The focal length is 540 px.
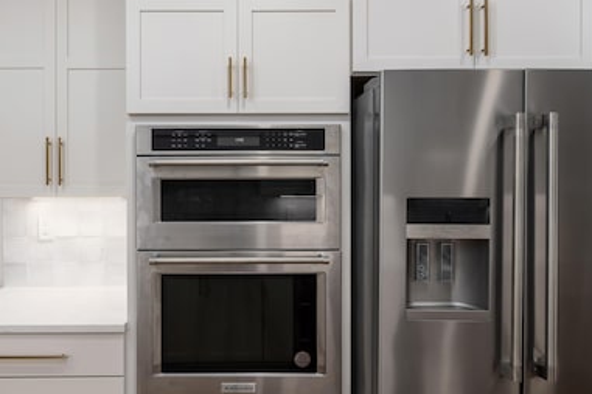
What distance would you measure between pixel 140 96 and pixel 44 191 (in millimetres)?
687

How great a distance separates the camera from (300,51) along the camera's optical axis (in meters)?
1.97

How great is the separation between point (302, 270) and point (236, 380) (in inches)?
17.9

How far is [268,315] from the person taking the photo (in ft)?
6.29

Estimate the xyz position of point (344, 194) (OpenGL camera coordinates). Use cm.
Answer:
(17, 1, -195)

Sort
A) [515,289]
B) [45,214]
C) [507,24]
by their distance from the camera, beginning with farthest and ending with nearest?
[45,214] > [507,24] > [515,289]

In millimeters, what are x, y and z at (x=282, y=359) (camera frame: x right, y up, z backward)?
(-54, -582, -1925)

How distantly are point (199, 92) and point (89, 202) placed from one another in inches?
39.7

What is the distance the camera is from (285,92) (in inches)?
77.1

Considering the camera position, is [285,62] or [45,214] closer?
[285,62]

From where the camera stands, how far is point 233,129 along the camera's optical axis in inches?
75.6

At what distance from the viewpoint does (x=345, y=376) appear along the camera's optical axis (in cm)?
194

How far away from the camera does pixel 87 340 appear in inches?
72.4

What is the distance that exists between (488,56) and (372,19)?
1.45 feet

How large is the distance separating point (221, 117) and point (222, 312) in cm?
71

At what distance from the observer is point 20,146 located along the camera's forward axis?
219cm

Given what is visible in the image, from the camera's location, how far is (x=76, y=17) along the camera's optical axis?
87.6 inches

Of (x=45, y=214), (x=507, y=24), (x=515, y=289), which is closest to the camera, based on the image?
(x=515, y=289)

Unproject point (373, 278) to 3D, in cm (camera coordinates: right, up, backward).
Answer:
(26, -28, -185)

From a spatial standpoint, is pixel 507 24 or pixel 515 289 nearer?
pixel 515 289

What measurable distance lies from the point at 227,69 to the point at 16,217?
1413 mm

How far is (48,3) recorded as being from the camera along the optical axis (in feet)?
7.21
